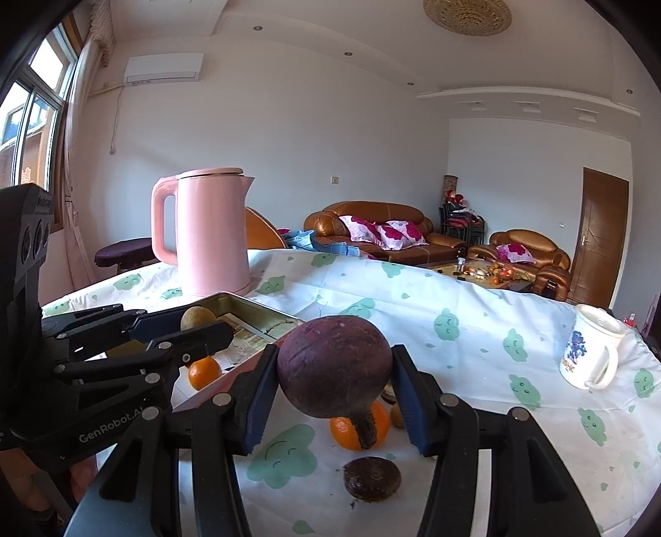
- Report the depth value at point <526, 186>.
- 293.0 cm from the camera.
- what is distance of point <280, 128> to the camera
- It's about 231.6 cm away.
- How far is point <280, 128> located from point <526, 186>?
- Close to 367.6 cm.
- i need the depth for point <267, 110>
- About 215.6 cm from the camera.
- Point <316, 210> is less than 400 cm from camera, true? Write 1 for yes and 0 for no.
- 1
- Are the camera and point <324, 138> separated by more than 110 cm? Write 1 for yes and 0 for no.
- 1
